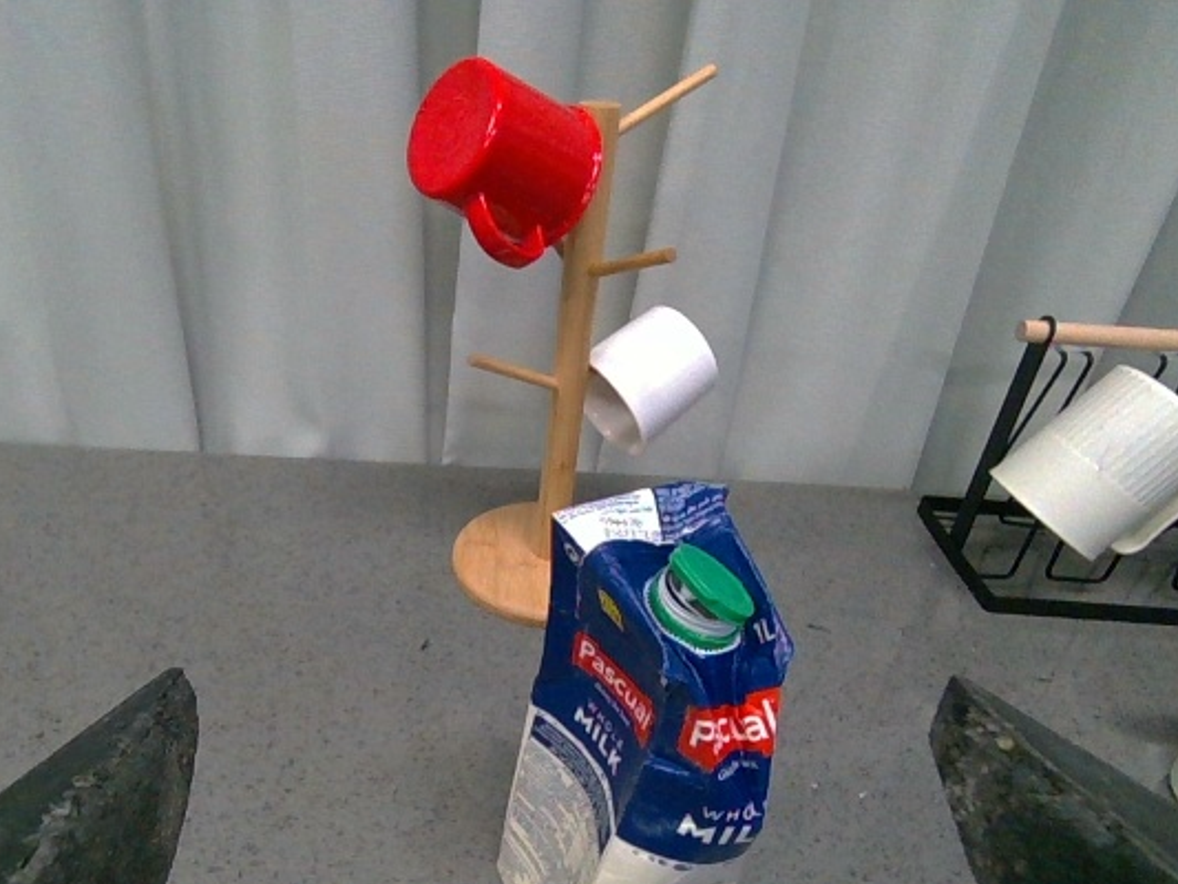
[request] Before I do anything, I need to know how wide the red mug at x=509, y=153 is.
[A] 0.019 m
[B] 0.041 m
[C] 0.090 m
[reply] [C] 0.090 m
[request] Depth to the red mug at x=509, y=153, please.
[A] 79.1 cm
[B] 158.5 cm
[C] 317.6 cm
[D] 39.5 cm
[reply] [D] 39.5 cm
